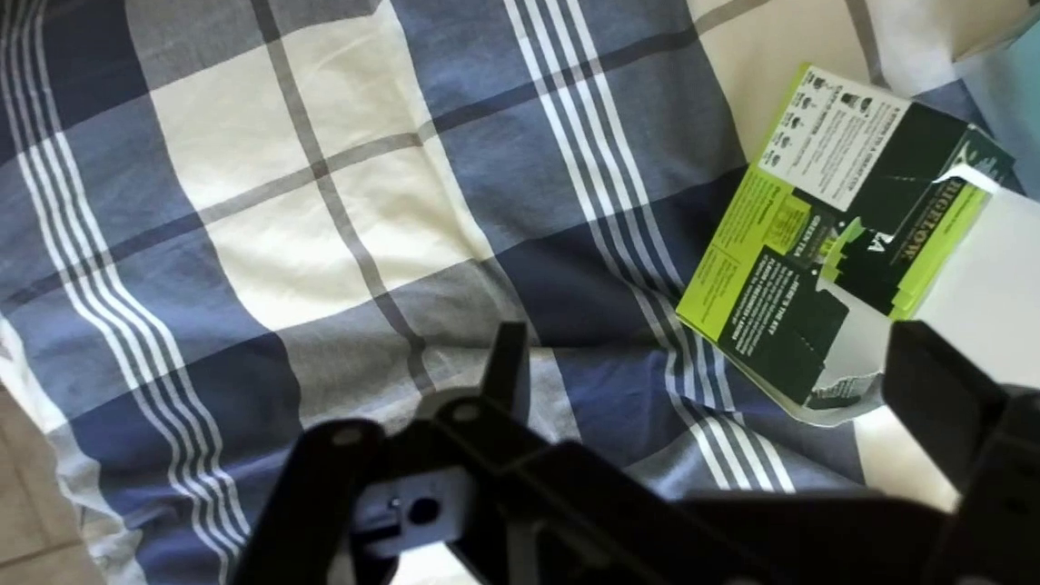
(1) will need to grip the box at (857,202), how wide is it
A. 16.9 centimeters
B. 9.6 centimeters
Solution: B
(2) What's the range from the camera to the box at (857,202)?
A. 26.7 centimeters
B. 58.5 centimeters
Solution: A
